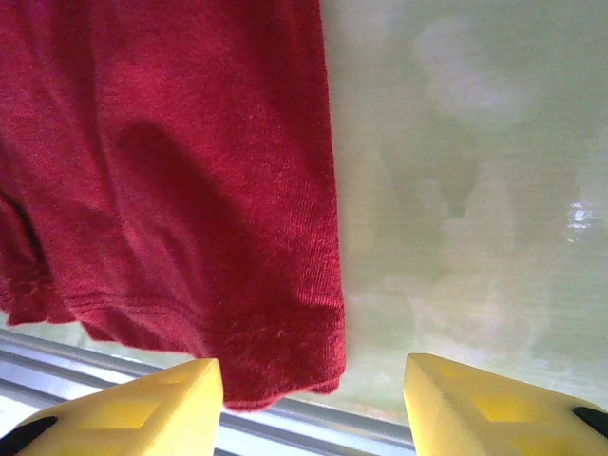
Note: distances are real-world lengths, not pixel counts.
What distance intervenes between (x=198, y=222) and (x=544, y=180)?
0.086 metres

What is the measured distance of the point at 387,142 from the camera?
0.085 metres

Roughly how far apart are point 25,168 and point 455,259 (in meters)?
0.139

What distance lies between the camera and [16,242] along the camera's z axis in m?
0.142

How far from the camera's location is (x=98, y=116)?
0.336ft

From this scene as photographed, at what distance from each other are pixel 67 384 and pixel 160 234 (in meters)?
0.163

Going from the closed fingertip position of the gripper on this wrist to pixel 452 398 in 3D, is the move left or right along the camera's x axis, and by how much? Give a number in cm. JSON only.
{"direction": "right", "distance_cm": 2.5}

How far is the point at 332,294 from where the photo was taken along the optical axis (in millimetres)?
106

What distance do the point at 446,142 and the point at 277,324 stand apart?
0.224ft

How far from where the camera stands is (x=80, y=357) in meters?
0.188

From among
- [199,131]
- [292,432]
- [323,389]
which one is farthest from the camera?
[292,432]

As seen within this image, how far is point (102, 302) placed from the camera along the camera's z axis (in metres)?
0.143

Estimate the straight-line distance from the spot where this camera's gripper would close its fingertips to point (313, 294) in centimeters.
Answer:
2.2

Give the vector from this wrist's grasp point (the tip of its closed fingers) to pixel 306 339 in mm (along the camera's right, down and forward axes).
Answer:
(-2, -3, 17)

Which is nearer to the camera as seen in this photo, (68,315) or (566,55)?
(566,55)

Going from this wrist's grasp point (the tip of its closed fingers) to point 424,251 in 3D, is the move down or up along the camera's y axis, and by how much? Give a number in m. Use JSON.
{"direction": "up", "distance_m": 0.031}

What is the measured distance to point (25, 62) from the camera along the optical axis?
10.5 cm

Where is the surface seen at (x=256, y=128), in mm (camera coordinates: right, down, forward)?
(-12, -24, 90)

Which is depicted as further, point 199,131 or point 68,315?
point 68,315

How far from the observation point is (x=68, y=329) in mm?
179

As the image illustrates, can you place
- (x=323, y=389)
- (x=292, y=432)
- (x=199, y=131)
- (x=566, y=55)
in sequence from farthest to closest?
(x=292, y=432) > (x=323, y=389) > (x=199, y=131) > (x=566, y=55)

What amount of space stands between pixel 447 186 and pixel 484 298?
3.2 centimetres

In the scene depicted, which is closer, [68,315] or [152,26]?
[152,26]

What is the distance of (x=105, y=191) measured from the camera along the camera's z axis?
0.385 ft

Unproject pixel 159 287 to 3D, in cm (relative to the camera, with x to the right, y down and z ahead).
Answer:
(-5.1, 2.0, 12.7)

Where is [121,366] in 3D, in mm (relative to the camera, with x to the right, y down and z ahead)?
(-90, 67, 178)

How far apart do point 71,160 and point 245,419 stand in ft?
0.401
